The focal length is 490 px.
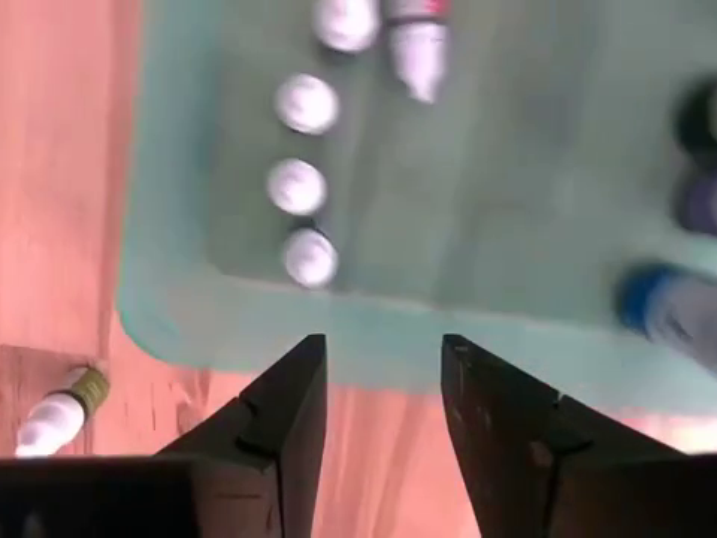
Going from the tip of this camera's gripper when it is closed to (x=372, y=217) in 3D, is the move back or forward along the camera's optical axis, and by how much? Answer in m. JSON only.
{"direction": "forward", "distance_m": 0.092}

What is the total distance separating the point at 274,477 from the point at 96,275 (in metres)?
0.170

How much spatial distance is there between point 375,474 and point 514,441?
17.8cm

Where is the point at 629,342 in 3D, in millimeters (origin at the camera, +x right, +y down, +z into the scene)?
(127, 35, 231)

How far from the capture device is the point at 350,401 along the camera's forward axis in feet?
0.724

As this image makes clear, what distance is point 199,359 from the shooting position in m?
0.207

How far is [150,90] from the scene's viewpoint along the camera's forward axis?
179 millimetres

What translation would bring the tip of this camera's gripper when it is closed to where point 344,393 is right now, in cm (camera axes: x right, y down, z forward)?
(-1.3, 3.7, 11.0)

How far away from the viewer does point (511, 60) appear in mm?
194

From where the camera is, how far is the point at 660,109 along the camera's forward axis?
20.6 cm

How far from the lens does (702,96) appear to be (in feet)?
0.678

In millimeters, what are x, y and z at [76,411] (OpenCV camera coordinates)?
(-108, 55, 181)

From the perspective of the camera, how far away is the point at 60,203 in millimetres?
185

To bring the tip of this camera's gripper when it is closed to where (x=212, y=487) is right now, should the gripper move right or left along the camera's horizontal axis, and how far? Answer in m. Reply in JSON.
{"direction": "left", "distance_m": 0.018}

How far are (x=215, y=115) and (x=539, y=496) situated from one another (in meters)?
0.169

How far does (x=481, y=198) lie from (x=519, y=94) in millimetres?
43

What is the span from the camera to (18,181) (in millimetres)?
181

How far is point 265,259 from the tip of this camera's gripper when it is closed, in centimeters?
10.3

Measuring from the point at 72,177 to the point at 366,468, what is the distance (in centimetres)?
18.0

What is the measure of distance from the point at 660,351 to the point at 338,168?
6.93 inches

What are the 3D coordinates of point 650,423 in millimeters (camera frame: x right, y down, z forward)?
(144, 77, 244)

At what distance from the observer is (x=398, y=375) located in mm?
220
